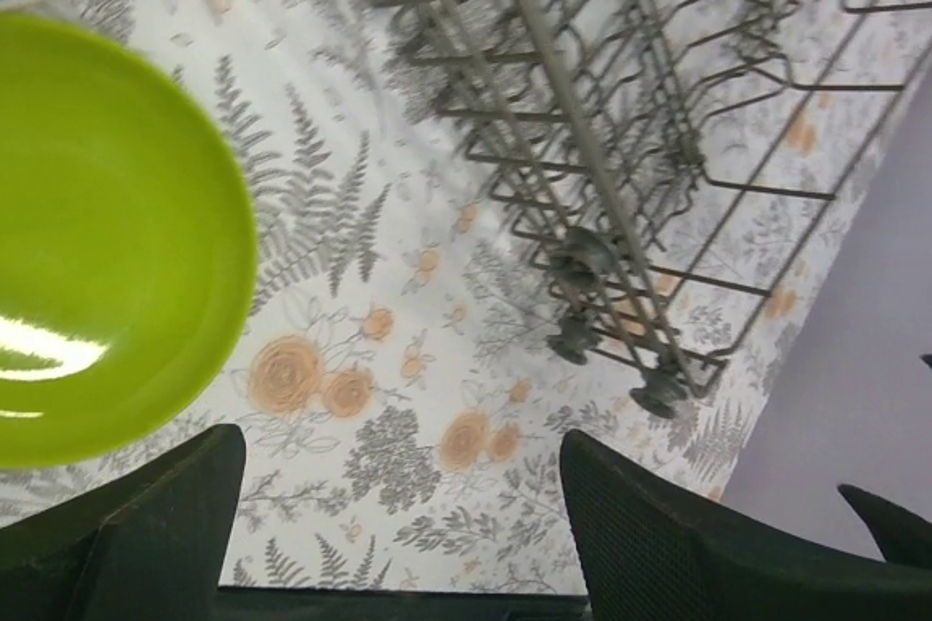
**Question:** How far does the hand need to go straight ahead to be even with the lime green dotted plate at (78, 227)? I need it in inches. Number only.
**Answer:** 3.9

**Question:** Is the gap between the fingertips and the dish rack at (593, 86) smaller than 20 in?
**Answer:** yes

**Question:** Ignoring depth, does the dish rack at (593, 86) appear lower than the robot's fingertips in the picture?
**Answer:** no

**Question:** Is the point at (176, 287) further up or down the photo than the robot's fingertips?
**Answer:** up

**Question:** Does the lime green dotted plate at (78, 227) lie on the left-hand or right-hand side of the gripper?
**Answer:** left

